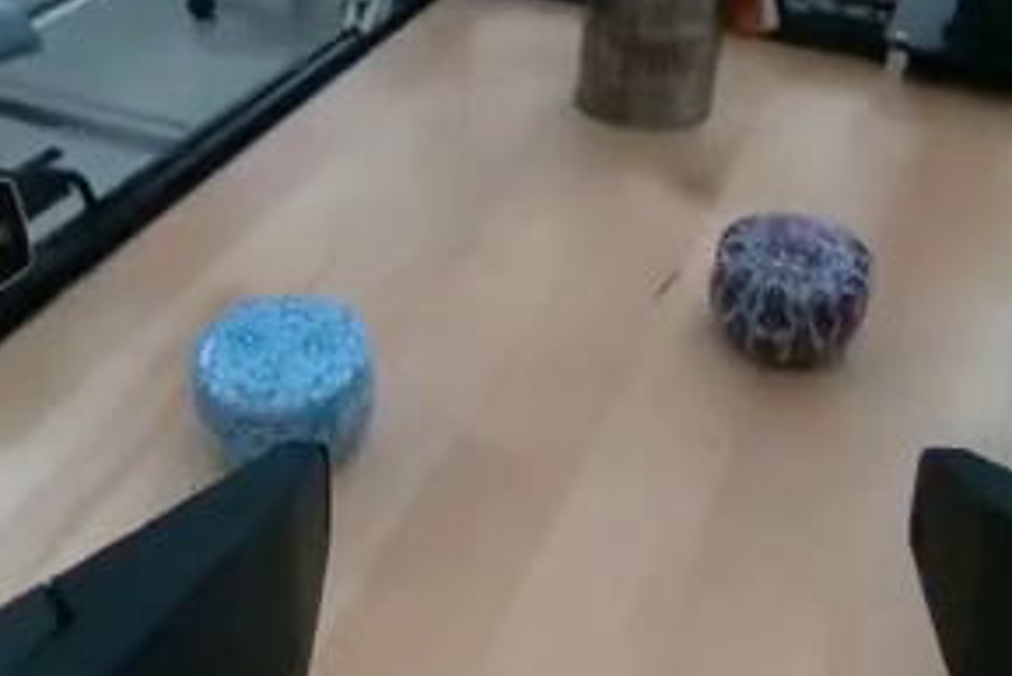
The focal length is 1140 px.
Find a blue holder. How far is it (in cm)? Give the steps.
Position in the image: (278, 362)
Endpoints: (194, 381), (372, 381)
Size in pixels = 372 - 194 = 178 px
Actual size ≈ 5.8 cm
Depth = focal length × actual size / size in pixels = 1140 × 5.8 / 178 = 37.1 cm
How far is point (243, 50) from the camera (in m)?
2.599
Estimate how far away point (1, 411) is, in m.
0.408
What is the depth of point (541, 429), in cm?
41.4
